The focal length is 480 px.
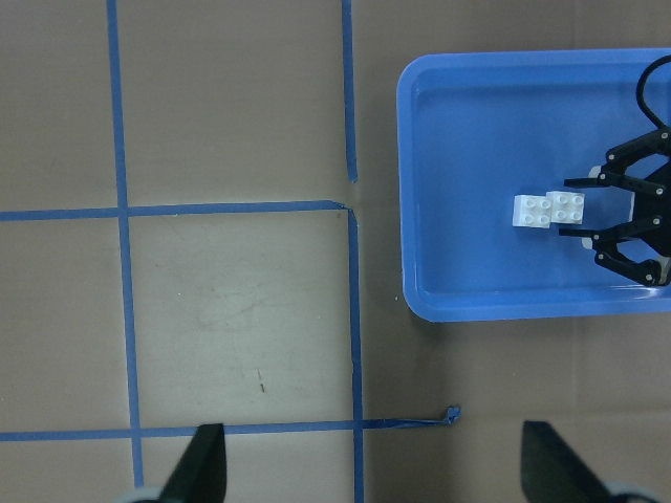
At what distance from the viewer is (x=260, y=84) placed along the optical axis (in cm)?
50.4

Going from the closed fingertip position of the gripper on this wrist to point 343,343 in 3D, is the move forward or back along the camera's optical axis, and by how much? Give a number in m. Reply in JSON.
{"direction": "forward", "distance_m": 0.364}

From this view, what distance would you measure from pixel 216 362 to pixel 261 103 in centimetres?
28.0

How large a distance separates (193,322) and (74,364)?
13.6 centimetres

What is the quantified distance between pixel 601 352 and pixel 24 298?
0.625 m

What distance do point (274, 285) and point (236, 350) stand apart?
0.268 feet

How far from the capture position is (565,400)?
0.533 meters

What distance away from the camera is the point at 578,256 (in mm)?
522

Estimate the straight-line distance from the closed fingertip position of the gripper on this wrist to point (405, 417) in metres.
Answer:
0.396

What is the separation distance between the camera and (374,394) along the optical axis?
0.529 metres

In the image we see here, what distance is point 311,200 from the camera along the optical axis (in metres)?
0.513

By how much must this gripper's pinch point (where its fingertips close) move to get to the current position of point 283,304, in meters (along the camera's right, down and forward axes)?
(-0.072, -0.001, 0.360)

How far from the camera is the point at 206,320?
52.0 centimetres

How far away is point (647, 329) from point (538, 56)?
316 millimetres

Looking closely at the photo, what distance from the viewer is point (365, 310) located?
0.522 m

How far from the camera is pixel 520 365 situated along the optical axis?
52.9 cm

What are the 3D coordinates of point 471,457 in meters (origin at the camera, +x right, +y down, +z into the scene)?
(0.145, 0.229, 0.536)

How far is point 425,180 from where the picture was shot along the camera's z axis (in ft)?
1.687

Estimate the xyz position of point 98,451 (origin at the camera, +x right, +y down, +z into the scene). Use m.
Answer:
(-0.264, 0.219, 0.528)

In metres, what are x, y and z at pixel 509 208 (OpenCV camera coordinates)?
(0.180, -0.046, 0.518)

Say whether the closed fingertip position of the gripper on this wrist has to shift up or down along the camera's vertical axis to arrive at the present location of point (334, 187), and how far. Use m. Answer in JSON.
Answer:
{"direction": "up", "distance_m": 0.126}

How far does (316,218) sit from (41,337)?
32.1 centimetres
